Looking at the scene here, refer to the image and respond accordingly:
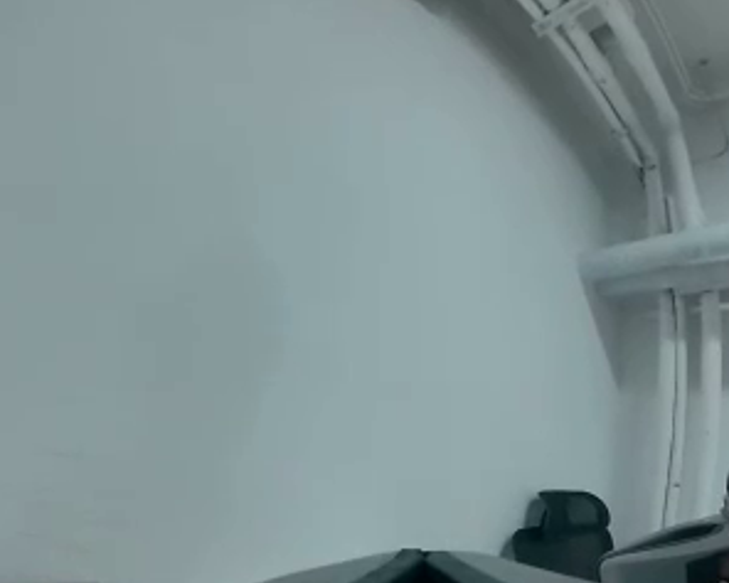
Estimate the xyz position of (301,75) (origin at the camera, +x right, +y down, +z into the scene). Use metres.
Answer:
(-0.166, -0.555, 0.927)

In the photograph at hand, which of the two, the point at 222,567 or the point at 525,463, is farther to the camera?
the point at 525,463

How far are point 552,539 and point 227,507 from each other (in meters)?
1.039

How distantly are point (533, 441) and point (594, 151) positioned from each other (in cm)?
183.2

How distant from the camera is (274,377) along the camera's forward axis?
72.6 centimetres

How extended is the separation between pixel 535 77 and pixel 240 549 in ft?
7.394

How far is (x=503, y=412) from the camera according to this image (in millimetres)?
1087

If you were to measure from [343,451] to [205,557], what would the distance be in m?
0.356

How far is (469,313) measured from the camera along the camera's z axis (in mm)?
1079

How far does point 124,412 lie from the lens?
0.567 m

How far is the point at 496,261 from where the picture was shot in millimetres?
1208

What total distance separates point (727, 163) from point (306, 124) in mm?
1990

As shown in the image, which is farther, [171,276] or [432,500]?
[432,500]

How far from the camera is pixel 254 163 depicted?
2.654 feet

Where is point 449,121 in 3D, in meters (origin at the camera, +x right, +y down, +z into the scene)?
(0.270, -0.579, 1.220)

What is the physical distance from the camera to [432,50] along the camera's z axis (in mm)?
1262

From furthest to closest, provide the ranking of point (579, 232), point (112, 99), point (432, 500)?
point (579, 232), point (432, 500), point (112, 99)

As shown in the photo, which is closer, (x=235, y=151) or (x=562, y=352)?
(x=235, y=151)

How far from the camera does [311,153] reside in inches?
35.15

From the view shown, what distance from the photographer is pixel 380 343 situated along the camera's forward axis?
2.904ft

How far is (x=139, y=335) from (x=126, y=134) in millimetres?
390

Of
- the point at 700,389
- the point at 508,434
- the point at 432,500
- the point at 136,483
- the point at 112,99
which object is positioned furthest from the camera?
the point at 700,389

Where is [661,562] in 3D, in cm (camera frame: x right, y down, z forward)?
(17.9, 15.7, 14.2)
